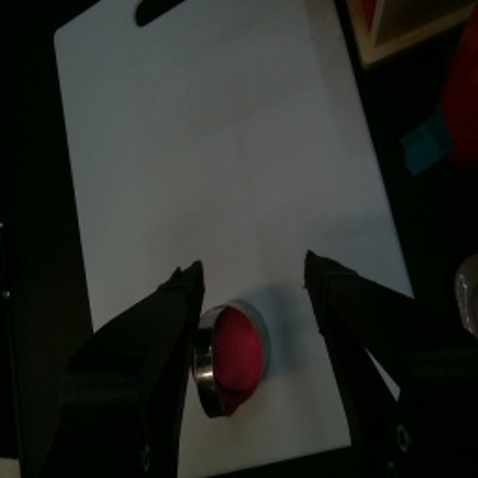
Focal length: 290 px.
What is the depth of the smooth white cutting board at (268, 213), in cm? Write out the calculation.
True size ≈ 25.6 cm
Opposite edges: (84, 253), (384, 189)
Apparent size = √((384 − 84)² + (253 − 189)²) = 307 px
Distance = focal length × true size ÷ apparent size = 290 × 25.6 ÷ 307 = 24.2 cm
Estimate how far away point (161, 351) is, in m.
0.09
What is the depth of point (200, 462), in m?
0.22
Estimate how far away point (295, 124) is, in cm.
22.1
